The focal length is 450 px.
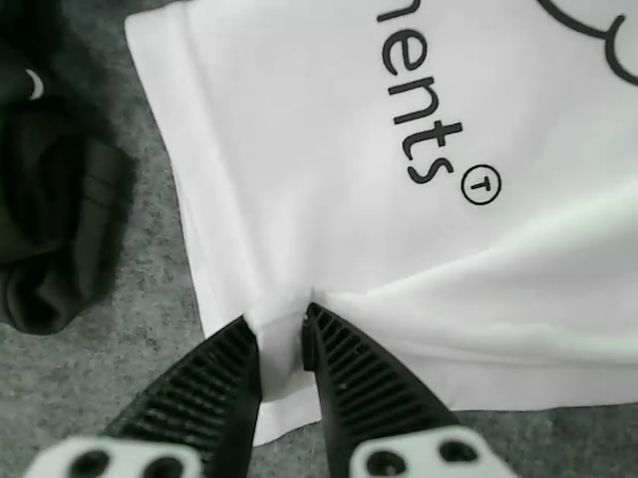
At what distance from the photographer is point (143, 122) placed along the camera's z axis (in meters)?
0.146

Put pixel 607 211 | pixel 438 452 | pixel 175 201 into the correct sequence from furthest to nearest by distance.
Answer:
1. pixel 175 201
2. pixel 607 211
3. pixel 438 452

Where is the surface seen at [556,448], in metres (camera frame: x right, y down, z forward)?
(0.077, 0.067, 0.141)

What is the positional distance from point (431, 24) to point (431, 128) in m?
0.031

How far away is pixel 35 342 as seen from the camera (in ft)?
0.525

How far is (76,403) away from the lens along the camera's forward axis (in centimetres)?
16.1

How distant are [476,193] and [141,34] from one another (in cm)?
11.4

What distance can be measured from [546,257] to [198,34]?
0.122m

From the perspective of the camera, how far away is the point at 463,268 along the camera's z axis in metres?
0.132

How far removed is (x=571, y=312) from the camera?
130 millimetres

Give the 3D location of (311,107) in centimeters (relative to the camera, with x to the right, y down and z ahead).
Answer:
(0.1, -3.9, 13.9)

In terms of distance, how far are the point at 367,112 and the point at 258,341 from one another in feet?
0.245

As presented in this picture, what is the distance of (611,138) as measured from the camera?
12.6 centimetres

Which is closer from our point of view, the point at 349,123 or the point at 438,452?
the point at 438,452

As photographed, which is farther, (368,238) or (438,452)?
(368,238)

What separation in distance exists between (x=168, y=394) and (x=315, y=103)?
0.092 metres

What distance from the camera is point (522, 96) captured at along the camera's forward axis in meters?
0.129

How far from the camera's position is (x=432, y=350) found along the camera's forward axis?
0.440 feet

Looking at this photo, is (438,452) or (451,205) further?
(451,205)

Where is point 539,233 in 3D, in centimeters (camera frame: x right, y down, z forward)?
(6.5, 0.0, 12.8)

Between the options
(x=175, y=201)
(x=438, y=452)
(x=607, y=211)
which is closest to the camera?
(x=438, y=452)

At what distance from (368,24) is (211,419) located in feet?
0.378

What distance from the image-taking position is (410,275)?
0.136m
